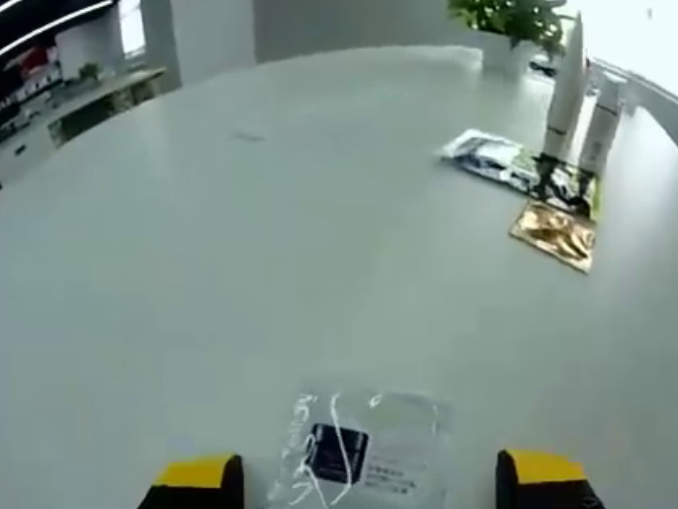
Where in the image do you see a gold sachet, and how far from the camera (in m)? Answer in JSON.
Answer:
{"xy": [552, 235], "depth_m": 0.211}

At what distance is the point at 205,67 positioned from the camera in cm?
215.7

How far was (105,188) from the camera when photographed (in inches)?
12.28

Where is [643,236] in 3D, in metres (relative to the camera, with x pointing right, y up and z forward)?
(0.269, 0.028, 0.216)

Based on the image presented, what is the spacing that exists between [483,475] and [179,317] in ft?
0.535

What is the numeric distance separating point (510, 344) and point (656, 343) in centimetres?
10.9

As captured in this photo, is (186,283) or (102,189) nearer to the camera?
(186,283)

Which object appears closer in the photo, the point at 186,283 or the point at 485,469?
the point at 485,469

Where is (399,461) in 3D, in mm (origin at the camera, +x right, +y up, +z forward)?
(22, -76, 108)

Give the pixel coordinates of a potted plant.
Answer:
(510, 10)

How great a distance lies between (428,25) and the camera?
1945 mm

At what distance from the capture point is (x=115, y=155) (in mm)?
394

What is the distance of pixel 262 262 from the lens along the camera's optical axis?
198 millimetres

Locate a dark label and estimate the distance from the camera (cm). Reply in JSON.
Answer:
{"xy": [339, 453], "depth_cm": 11.2}

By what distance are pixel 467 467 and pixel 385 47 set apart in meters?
1.346

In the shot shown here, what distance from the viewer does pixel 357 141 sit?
0.333 m

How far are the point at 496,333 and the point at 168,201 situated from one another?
26.5cm

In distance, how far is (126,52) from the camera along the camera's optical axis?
8.914ft

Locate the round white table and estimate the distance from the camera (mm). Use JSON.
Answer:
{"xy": [236, 249], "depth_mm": 208}

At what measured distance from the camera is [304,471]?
10.7cm

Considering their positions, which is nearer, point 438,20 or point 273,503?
point 273,503
